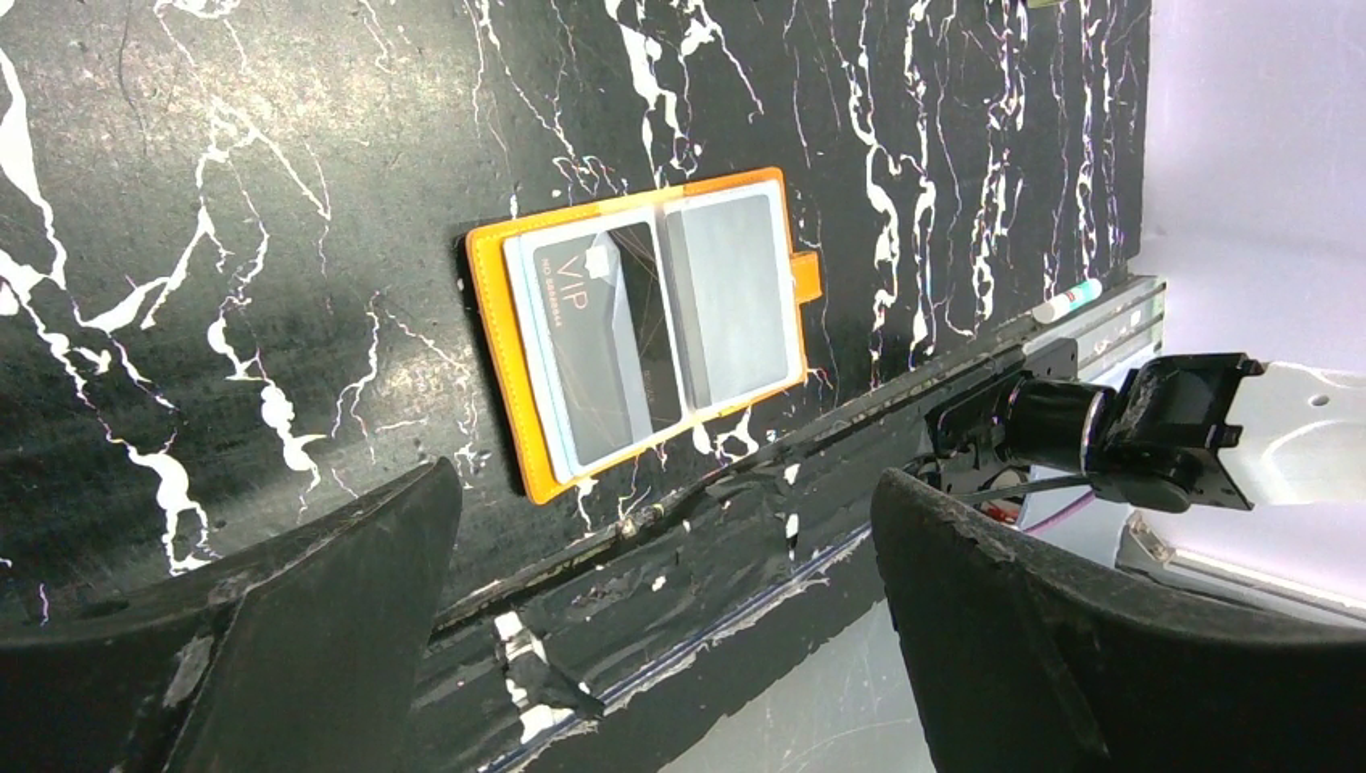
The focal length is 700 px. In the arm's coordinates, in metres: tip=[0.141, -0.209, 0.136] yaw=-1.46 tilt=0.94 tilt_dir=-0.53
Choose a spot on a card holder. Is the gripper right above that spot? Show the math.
Card holder: pixel (641, 289)
Spot straight below the gripper: (441, 396)
Error right in the picture ≈ 0.078 m
Error up in the picture ≈ 0.036 m
Picture right, in the arm's axes = (cos(yaw), sin(yaw)) = (cos(-1.46), sin(-1.46)) = (0.111, -0.994)
Picture up, in the arm's axes = (-sin(yaw), cos(yaw)) = (0.994, 0.111)
Move = error right × picture right + error up × picture up = 0.078 × (0.111, -0.994) + 0.036 × (0.994, 0.111) = (0.044, -0.074) m
Target = tip + move = (0.141, -0.209) + (0.044, -0.074) = (0.185, -0.283) m
Distance to move = √(0.044² + (-0.074)²) = 0.086 m
Lined up (within 0.02 m)? 0.086 ≥ 0.02, so no
